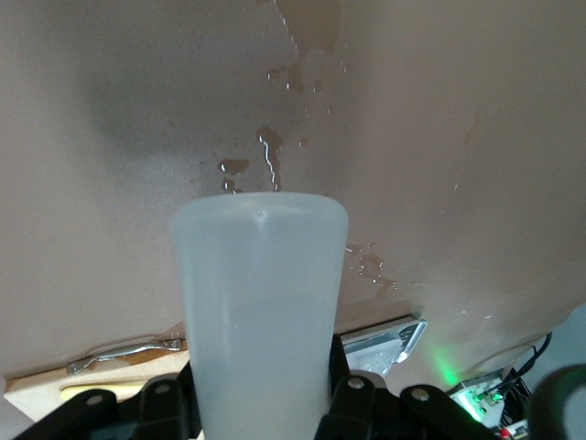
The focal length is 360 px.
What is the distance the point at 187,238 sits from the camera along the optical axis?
124mm

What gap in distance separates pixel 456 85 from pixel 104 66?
25.7 centimetres

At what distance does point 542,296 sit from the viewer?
0.711 meters

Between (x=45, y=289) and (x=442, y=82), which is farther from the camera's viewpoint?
(x=45, y=289)

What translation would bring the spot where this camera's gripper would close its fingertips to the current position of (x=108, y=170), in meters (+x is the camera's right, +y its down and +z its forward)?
(-0.119, -0.096, 0.082)

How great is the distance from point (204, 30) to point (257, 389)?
0.193 m

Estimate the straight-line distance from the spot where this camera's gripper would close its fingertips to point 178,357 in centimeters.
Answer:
29.6

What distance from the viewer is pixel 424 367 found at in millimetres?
794

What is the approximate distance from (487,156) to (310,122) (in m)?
0.207

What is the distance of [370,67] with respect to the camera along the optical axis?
9.94 inches

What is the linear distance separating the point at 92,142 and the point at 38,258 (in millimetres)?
119

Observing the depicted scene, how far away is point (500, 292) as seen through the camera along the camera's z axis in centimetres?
62.7

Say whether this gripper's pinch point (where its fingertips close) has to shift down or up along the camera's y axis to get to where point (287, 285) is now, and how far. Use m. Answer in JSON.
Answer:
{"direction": "up", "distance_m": 0.039}

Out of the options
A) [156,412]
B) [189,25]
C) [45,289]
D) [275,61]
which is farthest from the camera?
[45,289]

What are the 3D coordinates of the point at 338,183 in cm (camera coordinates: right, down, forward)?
(3.9, -3.4, 32.1)

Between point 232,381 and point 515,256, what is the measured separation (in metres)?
0.557

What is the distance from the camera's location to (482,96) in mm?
304

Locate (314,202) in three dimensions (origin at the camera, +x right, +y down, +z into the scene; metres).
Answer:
(0.007, -0.007, 0.123)

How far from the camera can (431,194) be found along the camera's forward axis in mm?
375

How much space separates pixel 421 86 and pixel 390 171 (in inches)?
3.21

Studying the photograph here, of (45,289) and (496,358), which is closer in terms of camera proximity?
(45,289)

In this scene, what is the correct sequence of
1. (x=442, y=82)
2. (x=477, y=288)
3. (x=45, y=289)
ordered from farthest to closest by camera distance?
(x=477, y=288) → (x=45, y=289) → (x=442, y=82)

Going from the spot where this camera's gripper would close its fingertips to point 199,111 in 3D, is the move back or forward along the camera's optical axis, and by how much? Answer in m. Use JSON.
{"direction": "forward", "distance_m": 0.073}

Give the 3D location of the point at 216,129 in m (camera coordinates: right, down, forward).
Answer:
(-0.055, -0.065, 0.250)

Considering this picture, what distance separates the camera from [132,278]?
0.325 metres

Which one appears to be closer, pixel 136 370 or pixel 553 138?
pixel 553 138

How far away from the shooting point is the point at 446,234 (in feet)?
1.440
